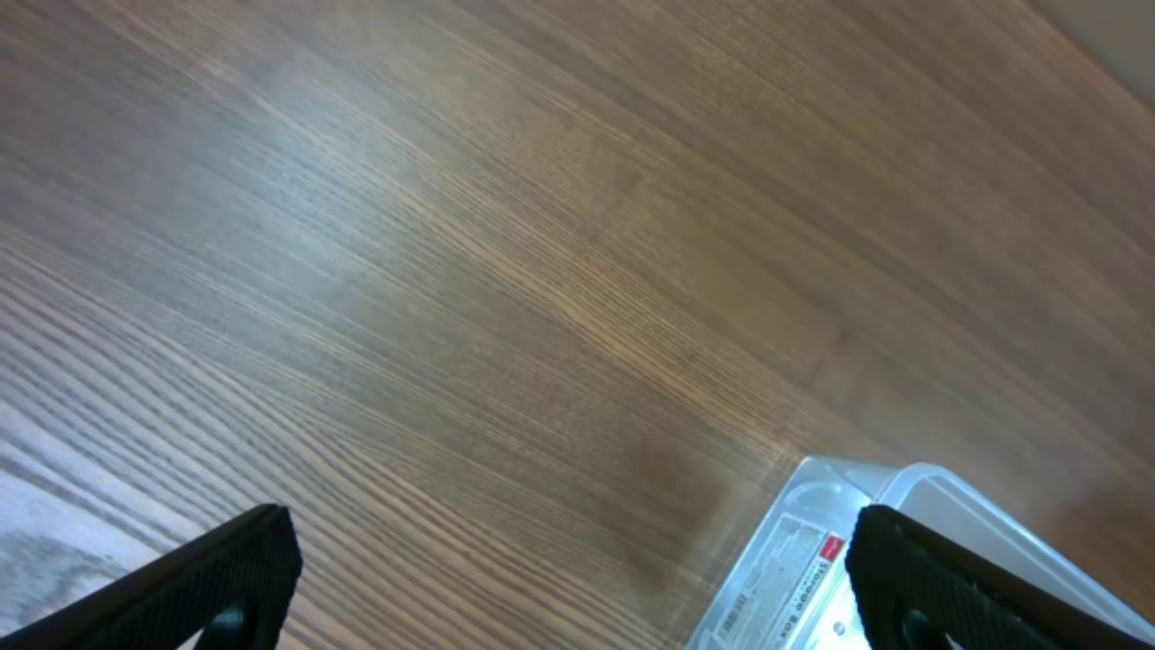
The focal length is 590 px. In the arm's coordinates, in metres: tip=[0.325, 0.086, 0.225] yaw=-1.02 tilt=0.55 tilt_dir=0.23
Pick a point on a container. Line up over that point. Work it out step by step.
Container: pixel (784, 605)
Going straight down, the gripper lands at: (494, 411)
Gap right in the picture ≈ 0.131 m
Gap up in the picture ≈ -0.084 m
Picture right, in the arm's axes = (cos(yaw), sin(yaw)) = (cos(-1.02), sin(-1.02)) = (0.523, -0.852)
Picture up, in the arm's axes = (-sin(yaw), cos(yaw)) = (0.852, 0.523)
Move = gap right × picture right + gap up × picture up = 0.131 × (0.523, -0.852) + (-0.084) × (0.852, 0.523) = (-0.003, -0.156) m
Target = tip + move = (0.325, 0.086) + (-0.003, -0.156) = (0.322, -0.070) m
Distance to move = √((-0.003)² + (-0.156)²) = 0.156 m
Lined up before moving (within 0.02 m)? 0.156 ≥ 0.02, so no
